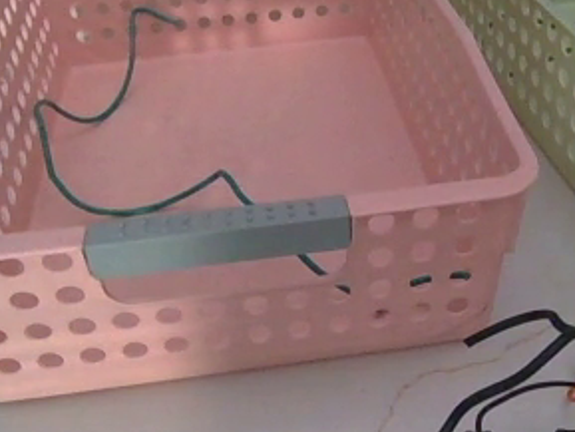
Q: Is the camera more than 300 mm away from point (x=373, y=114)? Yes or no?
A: Yes
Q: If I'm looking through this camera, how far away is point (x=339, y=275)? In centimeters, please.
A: 26.0 cm
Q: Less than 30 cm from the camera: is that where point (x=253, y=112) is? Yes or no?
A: No
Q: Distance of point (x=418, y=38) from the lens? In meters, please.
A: 0.380 m
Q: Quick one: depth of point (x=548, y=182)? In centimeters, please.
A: 37.4 cm
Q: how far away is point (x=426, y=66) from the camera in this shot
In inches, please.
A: 14.6 in
